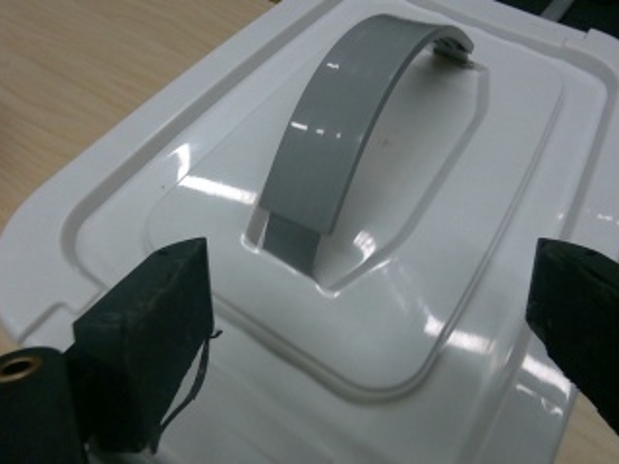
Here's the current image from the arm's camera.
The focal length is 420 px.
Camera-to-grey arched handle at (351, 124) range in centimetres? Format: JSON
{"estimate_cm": 17.1}
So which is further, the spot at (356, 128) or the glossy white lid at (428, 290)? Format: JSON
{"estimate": "glossy white lid at (428, 290)"}
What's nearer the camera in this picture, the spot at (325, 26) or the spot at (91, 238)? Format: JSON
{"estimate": "spot at (91, 238)"}
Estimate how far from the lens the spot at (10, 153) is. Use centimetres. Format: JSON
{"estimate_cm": 32.2}
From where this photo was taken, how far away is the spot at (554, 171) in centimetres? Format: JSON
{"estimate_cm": 24.1}
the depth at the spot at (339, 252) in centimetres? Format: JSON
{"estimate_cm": 20.2}
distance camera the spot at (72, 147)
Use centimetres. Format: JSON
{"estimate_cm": 32.3}
